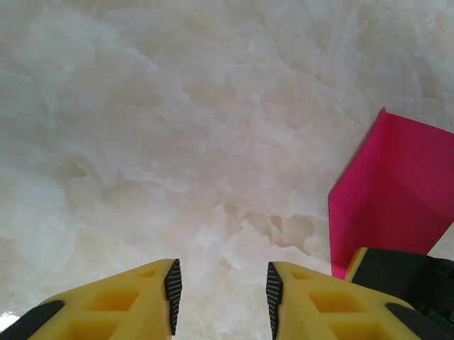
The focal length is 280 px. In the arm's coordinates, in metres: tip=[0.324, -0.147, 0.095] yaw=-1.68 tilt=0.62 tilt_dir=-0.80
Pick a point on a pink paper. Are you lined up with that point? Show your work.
Pink paper: at (391, 202)
Going straight down, the gripper lands at: (167, 230)
Error right in the image ≈ 0.186 m
Error up in the image ≈ 0.011 m
Image right, in the arm's axes = (cos(yaw), sin(yaw)) = (cos(-1.68), sin(-1.68)) = (-0.109, -0.994)
Image up, in the arm's axes = (-sin(yaw), cos(yaw)) = (0.994, -0.109)
Move = error right × image right + error up × image up = 0.186 × (-0.109, -0.994) + 0.011 × (0.994, -0.109) = (-0.009, -0.186) m
Target = tip + move = (0.324, -0.147) + (-0.009, -0.186) = (0.315, -0.333) m
Distance to move = √((-0.009)² + (-0.186)²) = 0.186 m
Lined up (within 0.02 m)? 0.186 ≥ 0.02, so no
